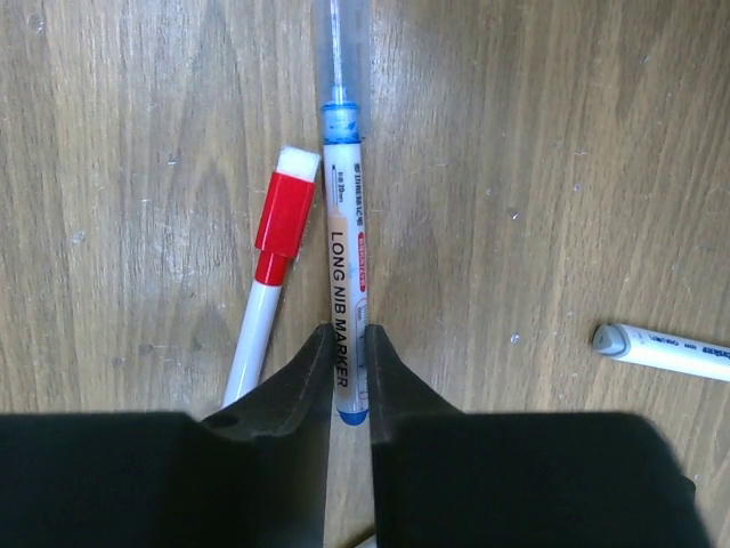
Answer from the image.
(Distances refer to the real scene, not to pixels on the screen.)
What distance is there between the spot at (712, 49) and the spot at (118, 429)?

I'd say 19.2 cm.

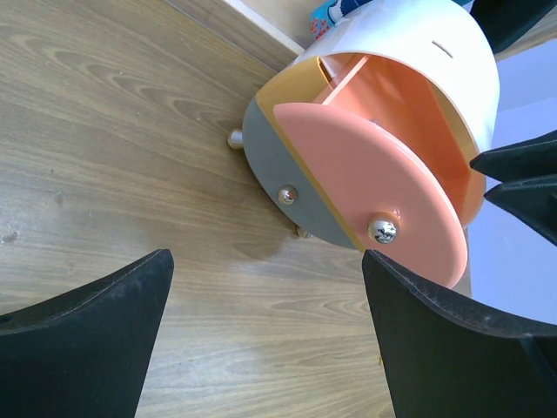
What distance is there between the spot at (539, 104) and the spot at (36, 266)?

I'd say 112.2 cm.

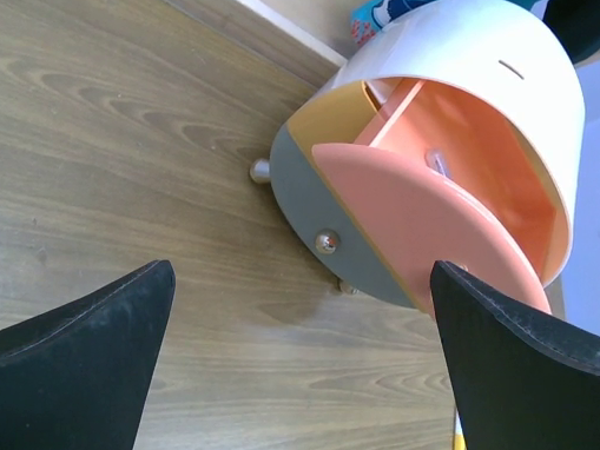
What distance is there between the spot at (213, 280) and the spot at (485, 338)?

I'd say 32.2 cm.

